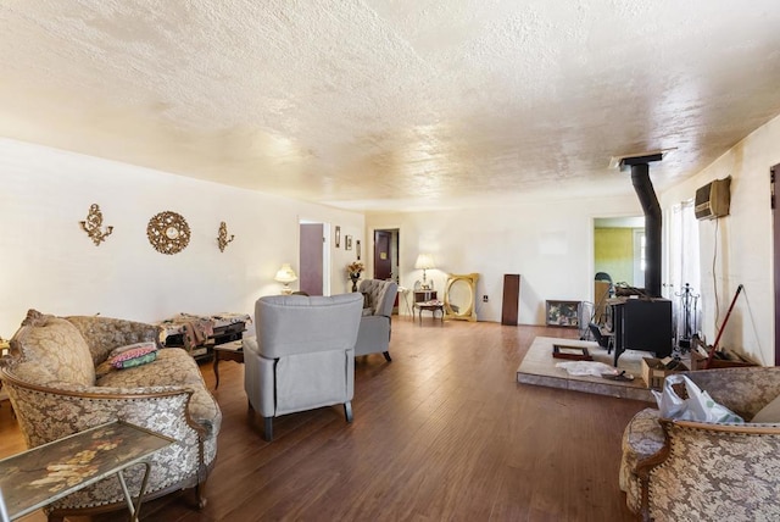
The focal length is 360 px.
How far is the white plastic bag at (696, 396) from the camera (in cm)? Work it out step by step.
Edges: (658, 411), (743, 419)
Physical size: about 36.8 cm
Size in pixels = sqrt((743 - 658)^2 + (419 - 411)^2) = 85 px
Distance from the camera = focal length * physical size / size in pixels = 360 * 36.8 / 85 = 155.9 cm
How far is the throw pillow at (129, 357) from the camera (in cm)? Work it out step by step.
Edges: (107, 360), (157, 349)
Physical size: about 40.4 cm
Size in pixels = sqrt((157 - 107)^2 + (360 - 349)^2) = 51 px
Distance from the camera = focal length * physical size / size in pixels = 360 * 40.4 / 51 = 285.2 cm
